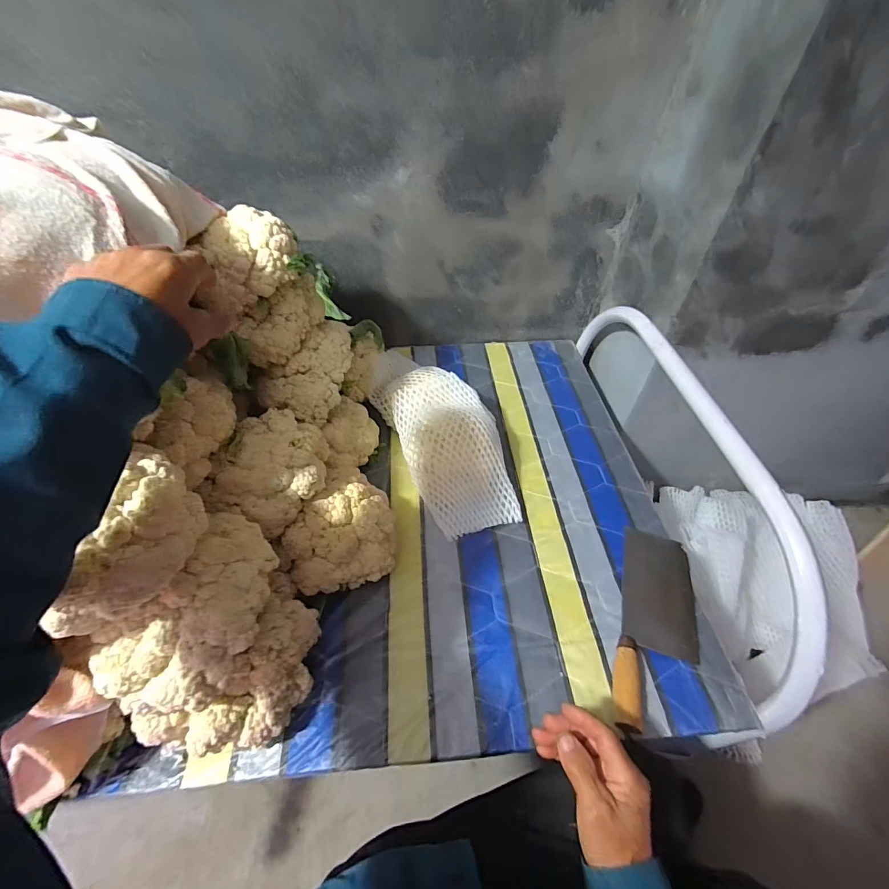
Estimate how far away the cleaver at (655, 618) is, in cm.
55.3
